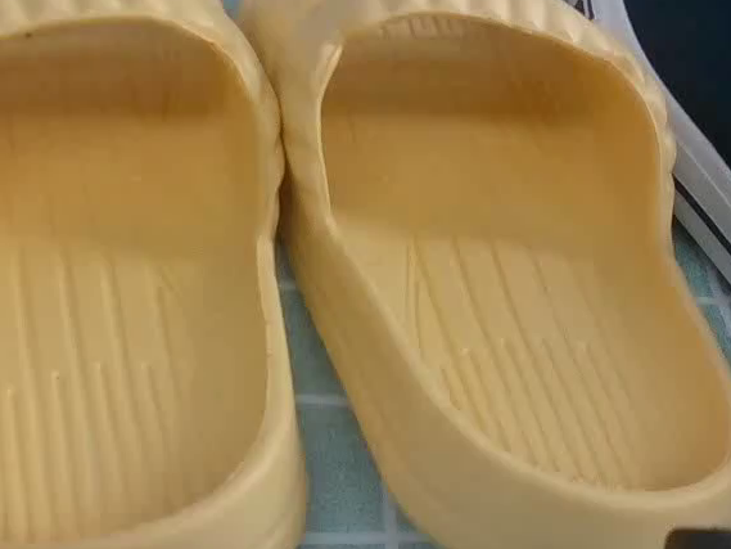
> Depth estimate for the spot at pixel [519, 516], please.
About 21.2 cm.
> Which one is closer up, the spot at pixel [481, 75] or the spot at pixel [317, 359]?
The spot at pixel [317, 359].
> Estimate how far from the lens the spot at pixel [226, 158] is.
About 30.1 cm.
> Please compare the spot at pixel [88, 490] and the spot at pixel [536, 46] and say which is nearer to the camera.
The spot at pixel [88, 490].
> distance from camera to the spot at pixel [234, 112]?
About 29.0 cm.
